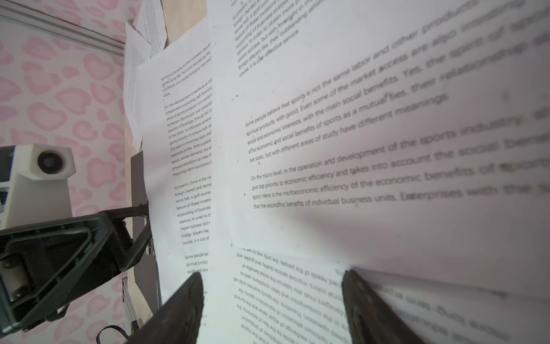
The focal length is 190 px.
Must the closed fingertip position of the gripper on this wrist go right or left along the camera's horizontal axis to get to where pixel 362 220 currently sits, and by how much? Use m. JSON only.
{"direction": "right", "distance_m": 0.042}

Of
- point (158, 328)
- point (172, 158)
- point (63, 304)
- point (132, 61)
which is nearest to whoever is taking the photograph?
point (158, 328)

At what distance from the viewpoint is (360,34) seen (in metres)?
0.089

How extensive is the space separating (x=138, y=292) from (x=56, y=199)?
1.399 ft

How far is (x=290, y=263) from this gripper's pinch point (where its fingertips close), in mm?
27

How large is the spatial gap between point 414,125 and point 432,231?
0.039 meters

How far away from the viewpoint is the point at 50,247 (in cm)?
15.9

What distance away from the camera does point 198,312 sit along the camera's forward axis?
8.6 cm

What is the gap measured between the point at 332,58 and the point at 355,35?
0.013 meters

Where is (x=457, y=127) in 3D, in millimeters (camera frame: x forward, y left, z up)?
(68, -65, 15)

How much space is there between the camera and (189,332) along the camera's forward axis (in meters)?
0.079

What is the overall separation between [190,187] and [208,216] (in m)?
0.041

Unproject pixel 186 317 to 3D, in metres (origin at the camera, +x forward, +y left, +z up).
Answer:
(0.075, 0.034, -0.053)

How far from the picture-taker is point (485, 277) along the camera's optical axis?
64 mm

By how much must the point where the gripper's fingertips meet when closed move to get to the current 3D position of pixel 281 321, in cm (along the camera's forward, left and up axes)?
(3.2, -0.6, -4.1)

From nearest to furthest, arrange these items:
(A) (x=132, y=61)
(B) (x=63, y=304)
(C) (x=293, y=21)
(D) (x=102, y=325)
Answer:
1. (C) (x=293, y=21)
2. (B) (x=63, y=304)
3. (A) (x=132, y=61)
4. (D) (x=102, y=325)

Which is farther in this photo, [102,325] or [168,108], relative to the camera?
[102,325]

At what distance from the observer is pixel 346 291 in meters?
0.090

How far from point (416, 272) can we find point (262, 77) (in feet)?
0.431

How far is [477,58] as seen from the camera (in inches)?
2.52

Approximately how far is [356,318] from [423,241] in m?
0.040

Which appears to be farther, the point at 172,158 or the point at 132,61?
the point at 132,61

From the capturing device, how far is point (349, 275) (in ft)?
0.292

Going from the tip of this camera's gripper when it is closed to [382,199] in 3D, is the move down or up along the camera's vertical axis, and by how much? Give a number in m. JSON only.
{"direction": "up", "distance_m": 0.040}

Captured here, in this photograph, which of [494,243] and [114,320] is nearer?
[494,243]

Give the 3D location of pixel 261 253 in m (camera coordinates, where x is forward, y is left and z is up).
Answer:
(0.135, 0.009, -0.053)

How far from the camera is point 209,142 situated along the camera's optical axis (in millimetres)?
183
